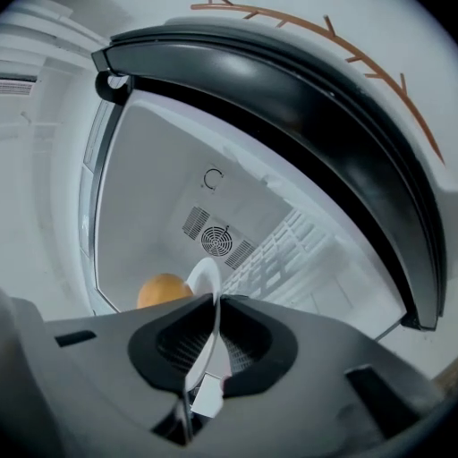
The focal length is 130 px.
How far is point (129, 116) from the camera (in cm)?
9.7
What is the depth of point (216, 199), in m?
0.303
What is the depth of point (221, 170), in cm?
27.8
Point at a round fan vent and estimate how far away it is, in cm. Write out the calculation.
Location: (216, 239)
Opposite edges: (201, 241), (232, 241)
Size in the image = 232 - 201 = 31 px
Physical size ≈ 7.7 cm
Depth = focal length · physical size / size in the image = 130 · 7.7 / 31 = 32.3 cm
